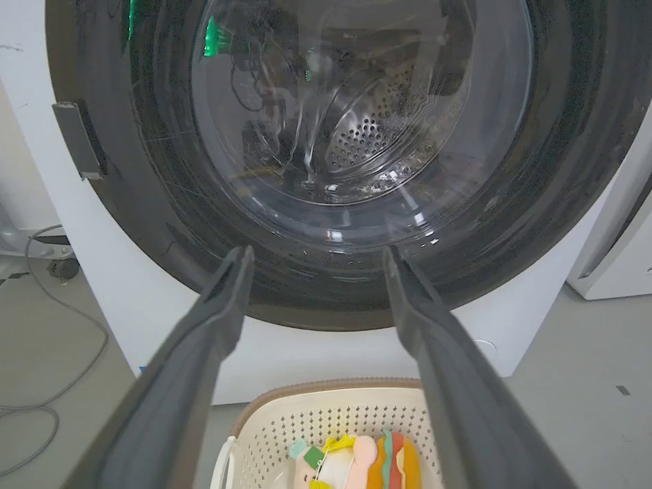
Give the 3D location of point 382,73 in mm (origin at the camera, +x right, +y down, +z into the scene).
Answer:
(54, -168, 319)

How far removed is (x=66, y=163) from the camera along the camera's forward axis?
0.293 metres

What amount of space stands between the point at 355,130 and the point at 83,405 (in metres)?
0.646

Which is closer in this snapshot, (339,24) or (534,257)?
(339,24)

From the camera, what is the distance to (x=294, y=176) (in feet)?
1.204

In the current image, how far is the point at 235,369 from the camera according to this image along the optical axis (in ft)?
1.588

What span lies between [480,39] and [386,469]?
480 mm

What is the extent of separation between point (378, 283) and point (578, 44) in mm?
281

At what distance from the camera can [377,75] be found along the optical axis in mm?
321

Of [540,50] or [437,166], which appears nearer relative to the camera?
[540,50]

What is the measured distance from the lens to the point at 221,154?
326mm

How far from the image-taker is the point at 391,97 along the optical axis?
0.334 m

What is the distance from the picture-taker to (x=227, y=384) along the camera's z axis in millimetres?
500

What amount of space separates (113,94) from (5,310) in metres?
0.823

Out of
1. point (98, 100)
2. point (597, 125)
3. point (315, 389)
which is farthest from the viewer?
point (315, 389)

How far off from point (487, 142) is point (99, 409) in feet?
2.354

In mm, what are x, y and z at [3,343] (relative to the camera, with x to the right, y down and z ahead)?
(-683, 211, 671)

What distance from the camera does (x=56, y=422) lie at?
0.542 m

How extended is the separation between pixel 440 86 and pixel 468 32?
0.052m

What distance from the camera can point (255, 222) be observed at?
35.9 centimetres

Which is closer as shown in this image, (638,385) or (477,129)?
(477,129)

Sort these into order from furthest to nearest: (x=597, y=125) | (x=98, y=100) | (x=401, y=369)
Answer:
(x=401, y=369)
(x=597, y=125)
(x=98, y=100)

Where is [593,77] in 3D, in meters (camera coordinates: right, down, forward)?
(0.225, -0.141, 0.266)
